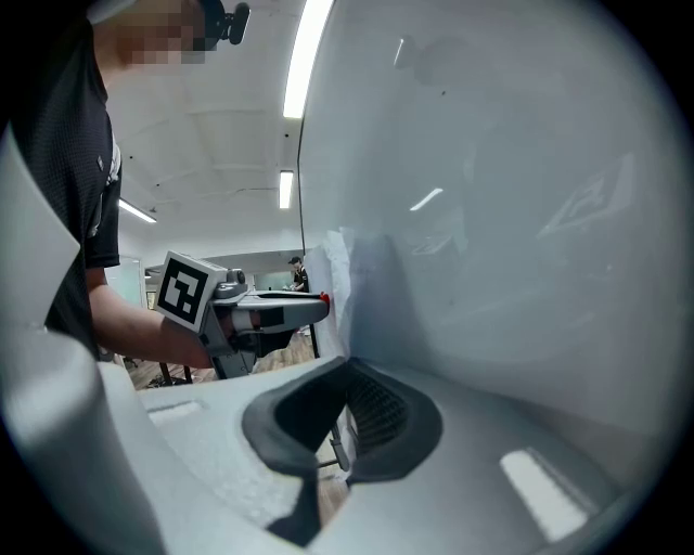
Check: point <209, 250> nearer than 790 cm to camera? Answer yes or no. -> Yes
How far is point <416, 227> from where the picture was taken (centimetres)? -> About 8.8 cm.
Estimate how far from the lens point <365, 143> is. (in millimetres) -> That's 103 mm.
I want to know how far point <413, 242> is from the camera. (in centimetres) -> Around 9.2 cm.
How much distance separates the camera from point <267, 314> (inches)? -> Approximately 6.3 in.
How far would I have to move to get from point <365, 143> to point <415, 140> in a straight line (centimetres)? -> My estimate is 5.8 cm.
